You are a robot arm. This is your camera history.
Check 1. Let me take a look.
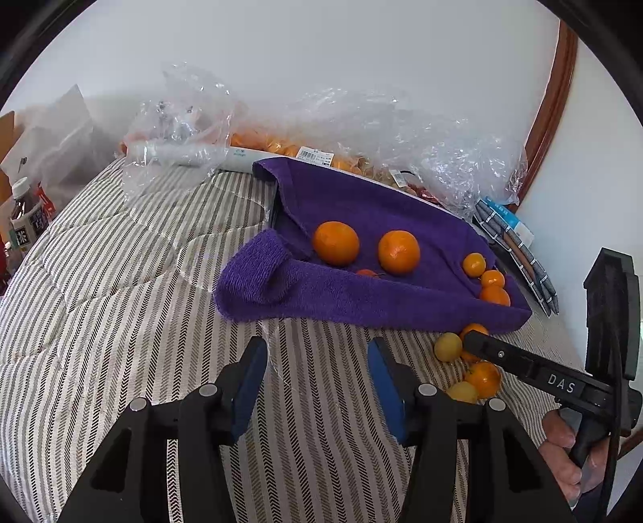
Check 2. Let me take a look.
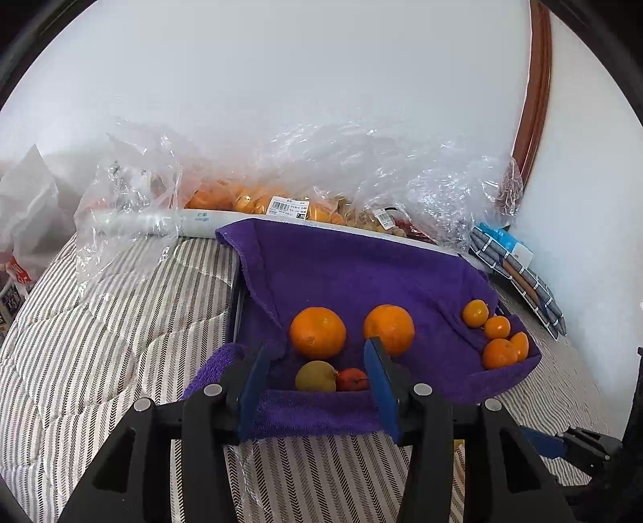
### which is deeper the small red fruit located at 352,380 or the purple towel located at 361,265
purple towel

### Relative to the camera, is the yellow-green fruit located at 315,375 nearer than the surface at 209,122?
yep

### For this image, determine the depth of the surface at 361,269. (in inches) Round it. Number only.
12

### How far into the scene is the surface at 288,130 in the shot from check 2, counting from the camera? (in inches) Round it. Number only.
14

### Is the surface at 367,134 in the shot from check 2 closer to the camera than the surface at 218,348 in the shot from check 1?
nope

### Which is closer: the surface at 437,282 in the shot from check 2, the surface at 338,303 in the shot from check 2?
surface at 338,303 in the shot from check 2

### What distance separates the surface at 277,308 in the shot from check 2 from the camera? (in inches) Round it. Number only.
8

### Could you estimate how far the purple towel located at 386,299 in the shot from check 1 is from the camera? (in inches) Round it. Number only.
7

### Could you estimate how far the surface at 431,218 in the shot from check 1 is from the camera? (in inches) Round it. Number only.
14

